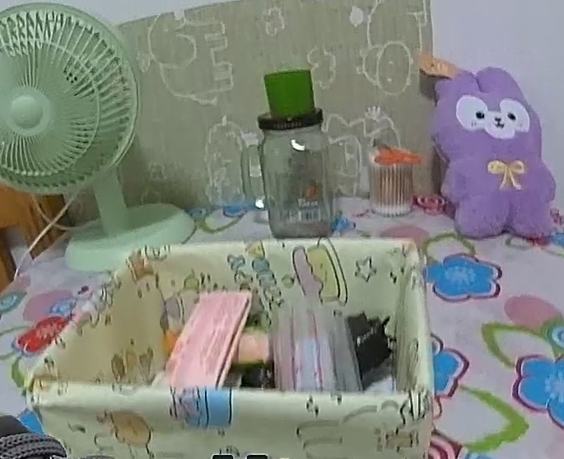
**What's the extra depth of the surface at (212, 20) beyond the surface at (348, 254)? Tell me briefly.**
by 30.7 cm

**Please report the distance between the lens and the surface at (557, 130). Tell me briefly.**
About 62.5 cm.

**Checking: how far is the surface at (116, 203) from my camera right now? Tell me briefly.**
The depth is 61.4 cm.

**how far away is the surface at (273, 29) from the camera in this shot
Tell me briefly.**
About 63.0 cm.

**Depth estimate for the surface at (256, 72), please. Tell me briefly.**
Around 65.5 cm.

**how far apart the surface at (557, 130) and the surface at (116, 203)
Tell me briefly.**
Close to 59.5 cm.

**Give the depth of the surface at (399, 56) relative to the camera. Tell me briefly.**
Roughly 62.4 cm.

